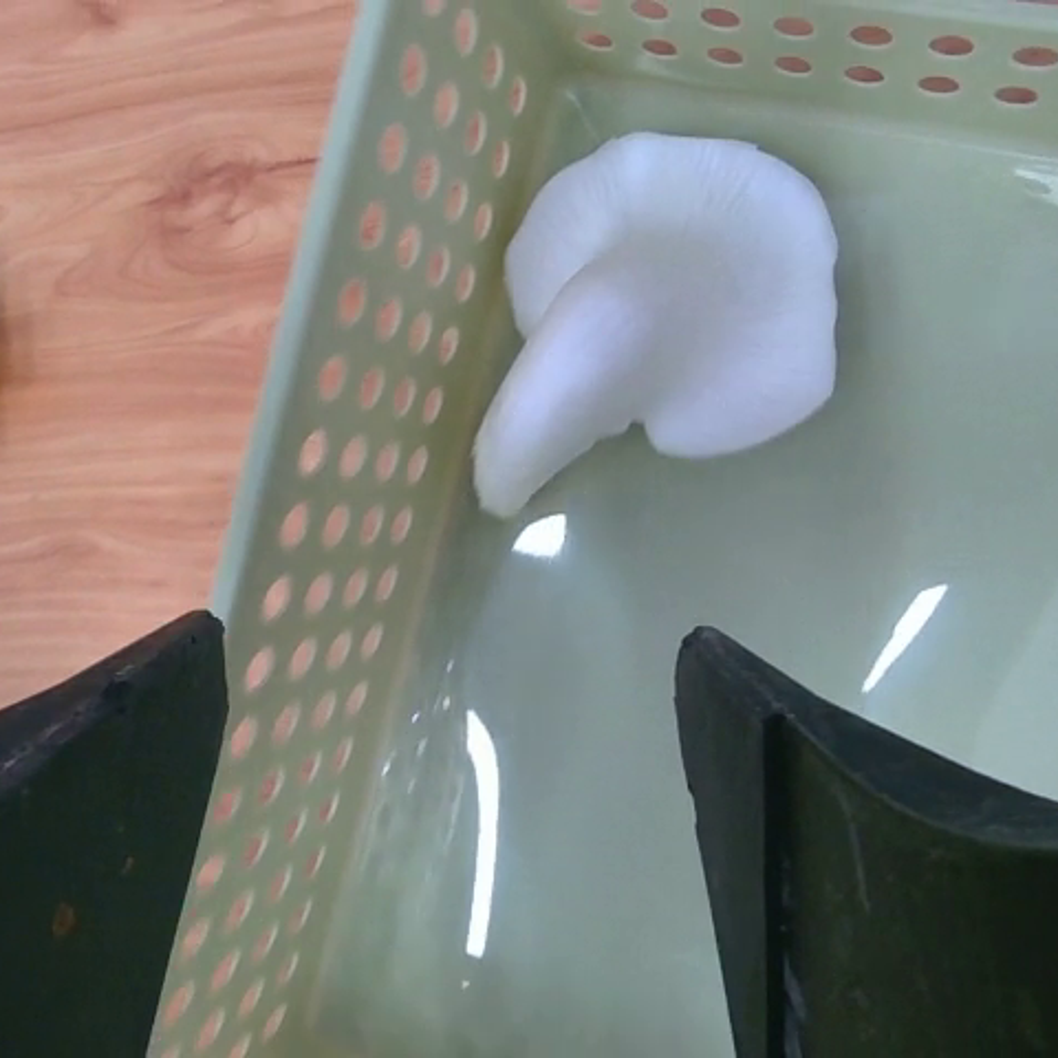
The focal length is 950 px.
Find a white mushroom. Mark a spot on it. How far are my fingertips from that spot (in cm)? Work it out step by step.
Where the fingertips would meet: at (448, 638), depth ≈ 14.9 cm
White mushroom: at (673, 247), depth ≈ 20.6 cm
Forward = object depth - fingertip depth = 20.6 - 14.9 = 5.7 cm
Right of the fingertips ≈ 4.7 cm
Down from the fingertips ≈ -7.8 cm
Total distance = √(forward² + right² + down²) = √(5.7² + 4.7² + (-7.8)²) = 10.7 cm
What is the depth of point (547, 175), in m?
0.233
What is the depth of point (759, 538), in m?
0.222
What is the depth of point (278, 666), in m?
0.194
